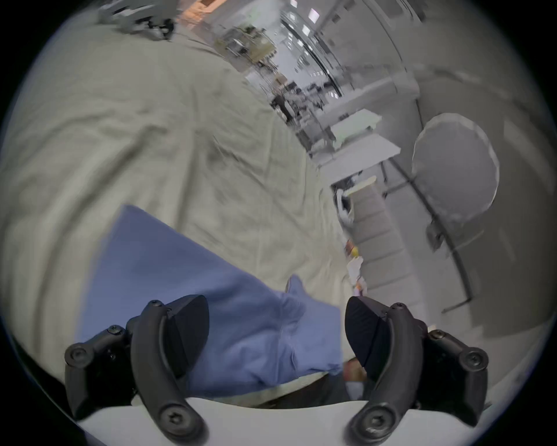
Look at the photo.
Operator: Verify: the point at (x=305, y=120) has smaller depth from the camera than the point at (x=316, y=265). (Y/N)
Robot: N
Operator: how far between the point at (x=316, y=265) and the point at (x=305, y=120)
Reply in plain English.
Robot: It comes to 504.3 centimetres.
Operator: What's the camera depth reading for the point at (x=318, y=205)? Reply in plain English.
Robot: About 67.6 centimetres from the camera.
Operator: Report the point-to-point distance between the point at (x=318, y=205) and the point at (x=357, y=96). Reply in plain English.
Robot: They're about 604.4 centimetres apart.
